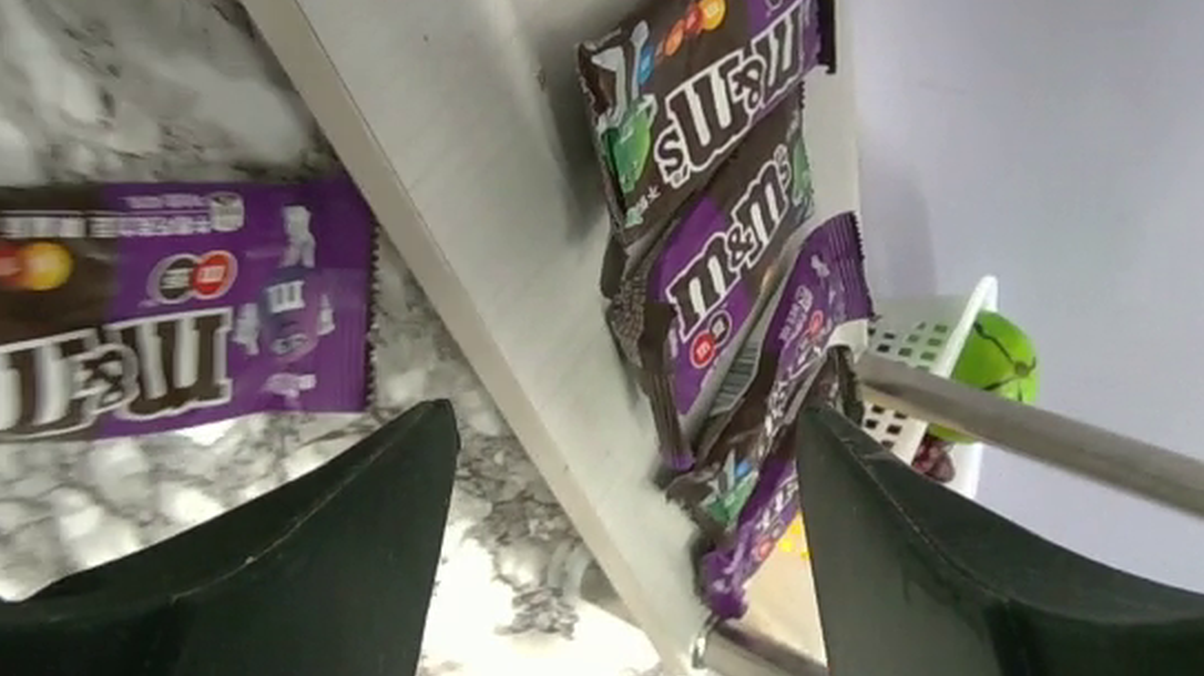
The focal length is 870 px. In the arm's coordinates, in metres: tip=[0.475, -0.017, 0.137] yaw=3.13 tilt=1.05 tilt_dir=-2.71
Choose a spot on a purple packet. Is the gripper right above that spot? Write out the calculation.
Purple packet: pixel (109, 309)
Going straight down, the gripper lands at: (232, 277)
Gap right in the image ~ -0.028 m
Gap up in the image ~ 0.005 m, after correcting for the viewing angle (in raw pixels, the point is below the landing spot)
Image right, in the arm's axes = (cos(yaw), sin(yaw)) = (cos(3.13), sin(3.13)) = (-1.000, 0.012)
Image up, in the arm's axes = (-sin(yaw), cos(yaw)) = (-0.012, -1.000)
Move = gap right * image right + gap up * image up = -0.028 * (-1.000, 0.012) + 0.005 * (-0.012, -1.000) = (0.028, -0.005) m
Goal = tip + move = (0.475, -0.017) + (0.028, -0.005) = (0.503, -0.022) m
Distance to move = sqrt(0.028**2 + (-0.005)**2) = 0.028 m
Lined up (within 0.02 m)? 0.028 >= 0.02, so no
